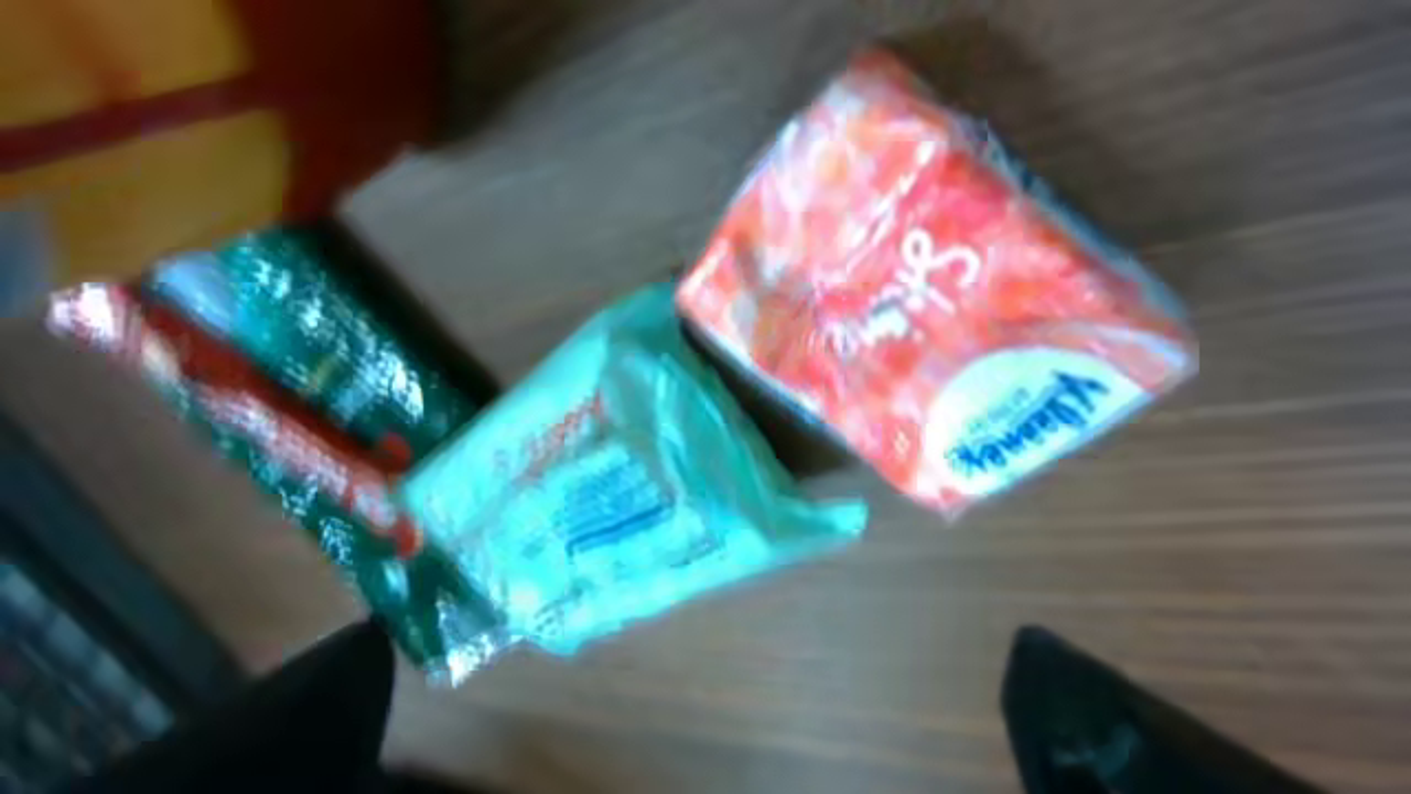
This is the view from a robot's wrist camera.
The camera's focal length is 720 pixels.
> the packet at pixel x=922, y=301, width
7 cm
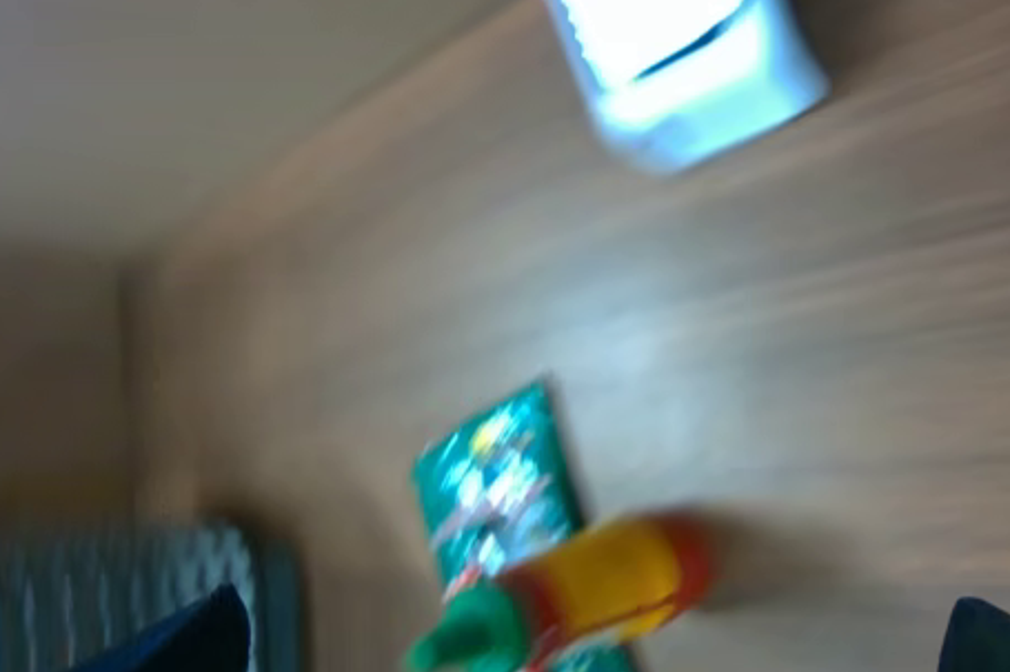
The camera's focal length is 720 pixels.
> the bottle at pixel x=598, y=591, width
4 cm
